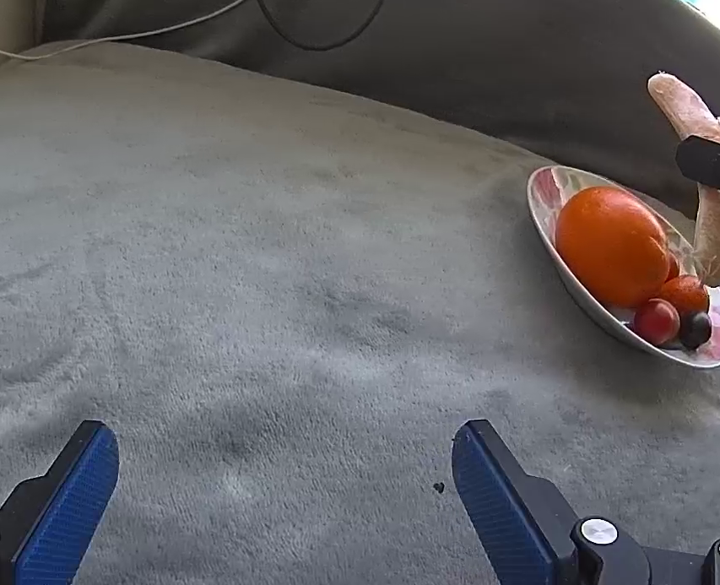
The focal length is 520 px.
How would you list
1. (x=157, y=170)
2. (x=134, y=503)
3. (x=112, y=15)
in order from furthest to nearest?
(x=112, y=15)
(x=157, y=170)
(x=134, y=503)

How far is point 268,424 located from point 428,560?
0.074 m

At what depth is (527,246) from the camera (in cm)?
31.3

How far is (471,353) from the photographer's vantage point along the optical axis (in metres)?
0.237

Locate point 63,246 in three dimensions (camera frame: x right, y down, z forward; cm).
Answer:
(-12.8, -2.0, 20.0)

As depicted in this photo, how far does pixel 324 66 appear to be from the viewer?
0.390m

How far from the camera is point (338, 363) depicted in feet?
0.681

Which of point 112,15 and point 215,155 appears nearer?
point 215,155

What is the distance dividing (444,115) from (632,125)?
7.50 inches

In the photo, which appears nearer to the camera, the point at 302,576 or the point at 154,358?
the point at 302,576

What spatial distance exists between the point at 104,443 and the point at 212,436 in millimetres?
69

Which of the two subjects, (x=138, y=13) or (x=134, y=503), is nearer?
(x=134, y=503)

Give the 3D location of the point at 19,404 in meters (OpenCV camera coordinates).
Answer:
(-0.114, 0.039, 0.146)

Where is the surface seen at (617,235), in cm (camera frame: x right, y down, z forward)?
(14.0, -2.9, 25.4)

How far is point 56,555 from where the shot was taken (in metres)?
0.069

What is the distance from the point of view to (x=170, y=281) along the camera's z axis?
20.7cm

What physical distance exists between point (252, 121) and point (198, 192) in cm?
8.5

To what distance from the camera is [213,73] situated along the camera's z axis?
34.3 centimetres

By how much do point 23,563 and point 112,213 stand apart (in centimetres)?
19.5

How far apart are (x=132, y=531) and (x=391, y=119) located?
0.327 metres

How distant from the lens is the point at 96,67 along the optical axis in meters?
0.310

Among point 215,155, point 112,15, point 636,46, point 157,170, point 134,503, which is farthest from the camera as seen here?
point 636,46

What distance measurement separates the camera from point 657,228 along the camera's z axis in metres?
0.257
